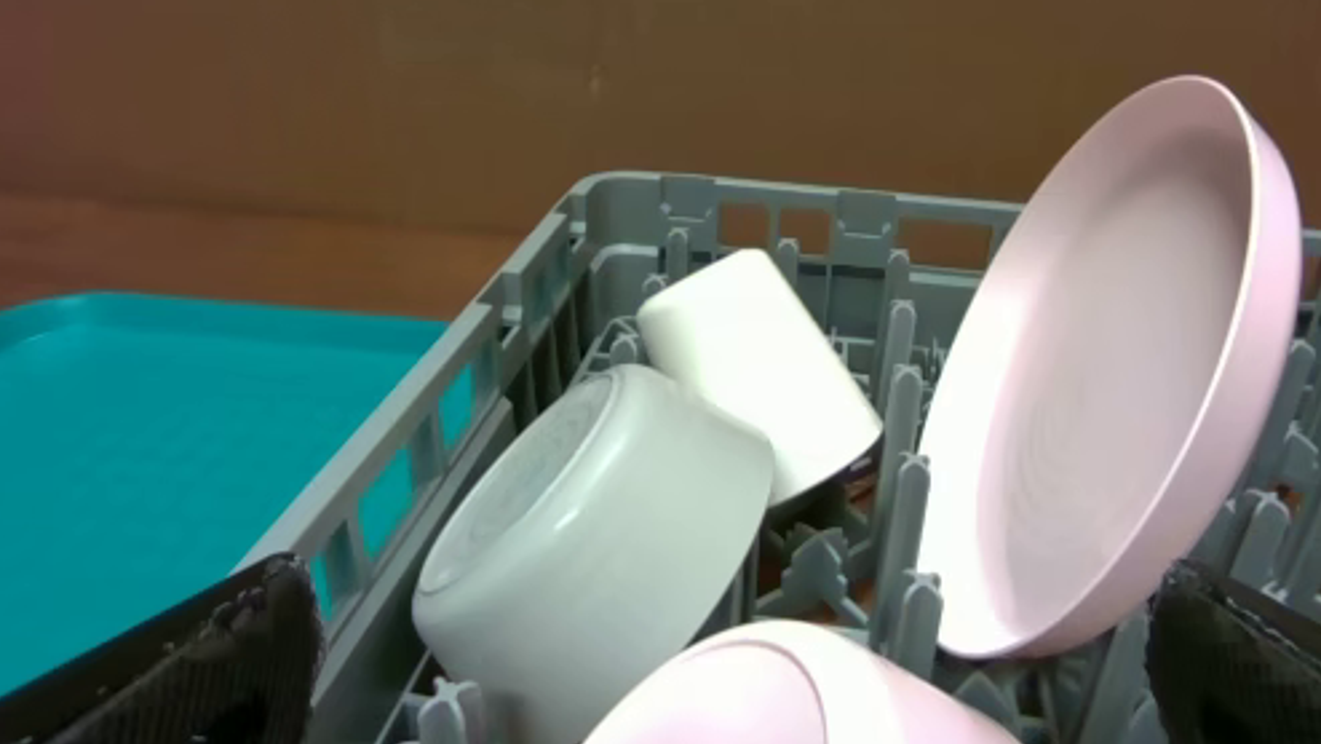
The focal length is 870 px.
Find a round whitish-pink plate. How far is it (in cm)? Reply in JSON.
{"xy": [1116, 359], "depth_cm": 28.0}
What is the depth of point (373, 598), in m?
0.255
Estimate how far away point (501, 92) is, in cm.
60.8
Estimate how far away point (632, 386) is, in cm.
24.9
